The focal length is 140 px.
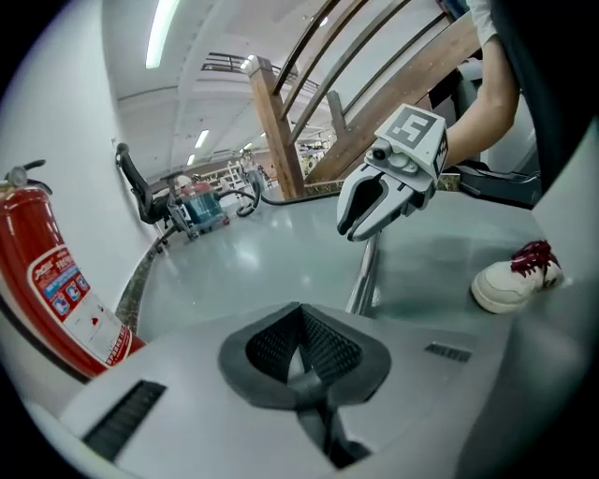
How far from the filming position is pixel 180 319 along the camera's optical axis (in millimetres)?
301

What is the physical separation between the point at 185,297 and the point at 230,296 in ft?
0.686

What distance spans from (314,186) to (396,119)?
1.086 m

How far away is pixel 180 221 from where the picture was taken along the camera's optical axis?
99.3 cm

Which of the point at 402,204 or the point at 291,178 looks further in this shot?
the point at 291,178

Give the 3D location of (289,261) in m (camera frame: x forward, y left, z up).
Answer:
(0.444, 0.031, -0.080)

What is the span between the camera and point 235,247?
0.669 metres

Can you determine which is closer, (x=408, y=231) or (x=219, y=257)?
(x=408, y=231)

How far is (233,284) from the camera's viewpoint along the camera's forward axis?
15.94 inches

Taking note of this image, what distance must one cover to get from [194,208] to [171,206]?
7.54 inches

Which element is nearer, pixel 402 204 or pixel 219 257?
pixel 402 204

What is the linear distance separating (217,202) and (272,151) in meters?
0.695

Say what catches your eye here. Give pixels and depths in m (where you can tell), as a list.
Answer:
- wand (363, 276)
- wooden stair rail (281, 131): 0.950 m

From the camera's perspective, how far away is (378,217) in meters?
0.158

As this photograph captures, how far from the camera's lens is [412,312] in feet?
0.629

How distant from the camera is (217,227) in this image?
3.954 feet

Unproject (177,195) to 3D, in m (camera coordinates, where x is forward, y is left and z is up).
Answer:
(1.006, 1.092, 0.364)

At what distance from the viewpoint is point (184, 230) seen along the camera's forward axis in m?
1.098
